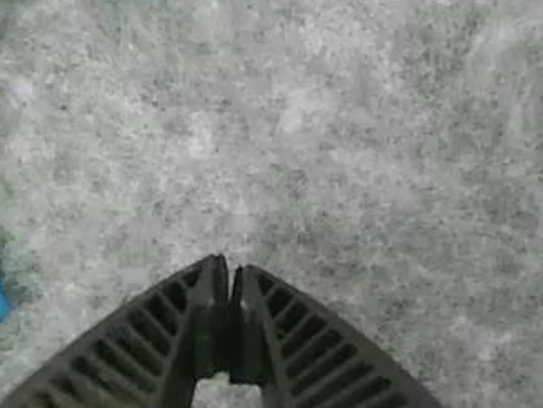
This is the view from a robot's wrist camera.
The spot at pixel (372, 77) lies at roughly 0.14 m from the camera.
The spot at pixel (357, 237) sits 0.14 m from the camera.
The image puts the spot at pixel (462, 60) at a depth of 0.14 m.
